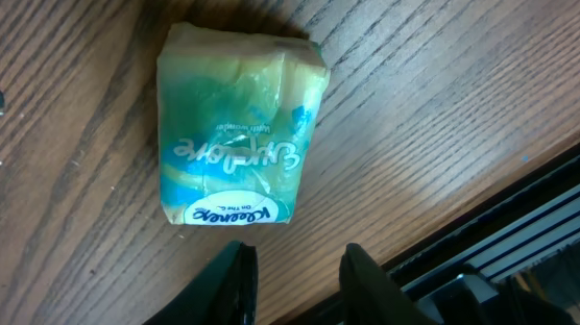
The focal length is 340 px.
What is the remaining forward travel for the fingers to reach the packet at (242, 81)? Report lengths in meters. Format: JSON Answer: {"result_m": 0.025}
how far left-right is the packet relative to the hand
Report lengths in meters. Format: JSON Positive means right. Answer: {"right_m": -0.014}
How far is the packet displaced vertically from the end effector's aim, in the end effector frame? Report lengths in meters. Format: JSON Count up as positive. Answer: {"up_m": 0.043}
